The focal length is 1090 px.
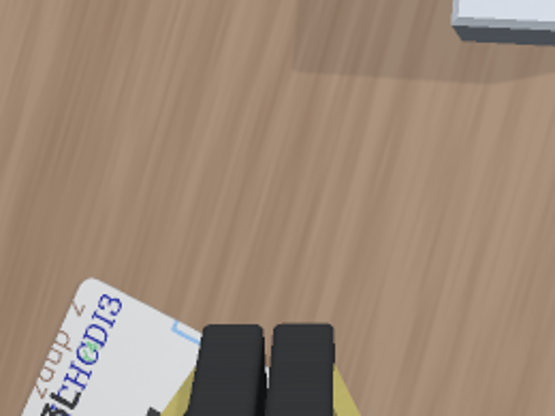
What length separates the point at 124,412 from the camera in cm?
24.9

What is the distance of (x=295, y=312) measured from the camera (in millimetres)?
239

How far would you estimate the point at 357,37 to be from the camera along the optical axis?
0.237m

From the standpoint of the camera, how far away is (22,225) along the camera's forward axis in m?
0.258

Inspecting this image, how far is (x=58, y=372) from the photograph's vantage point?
25.4 centimetres
